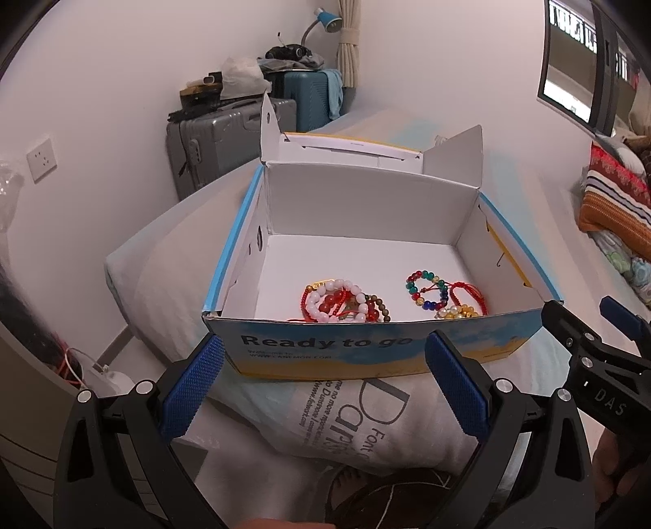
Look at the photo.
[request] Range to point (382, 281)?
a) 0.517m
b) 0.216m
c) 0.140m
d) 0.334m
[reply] d)
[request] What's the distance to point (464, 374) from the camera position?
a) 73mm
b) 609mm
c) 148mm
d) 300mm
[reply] a)
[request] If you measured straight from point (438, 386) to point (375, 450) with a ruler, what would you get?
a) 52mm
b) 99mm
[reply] b)
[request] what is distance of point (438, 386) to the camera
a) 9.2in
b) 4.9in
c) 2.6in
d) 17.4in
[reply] a)
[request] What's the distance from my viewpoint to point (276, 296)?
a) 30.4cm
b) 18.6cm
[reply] a)
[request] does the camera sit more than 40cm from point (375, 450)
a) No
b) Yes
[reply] a)
